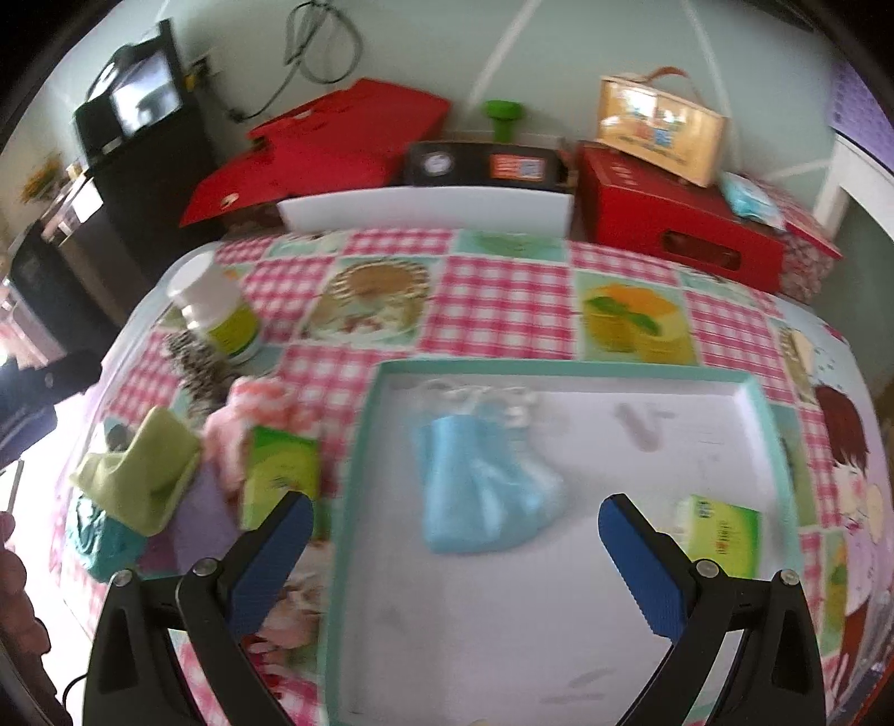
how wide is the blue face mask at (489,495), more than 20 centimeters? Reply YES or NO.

NO.

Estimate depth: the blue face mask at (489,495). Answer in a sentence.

The range from the camera to the blue face mask at (489,495) is 17.5 centimeters.

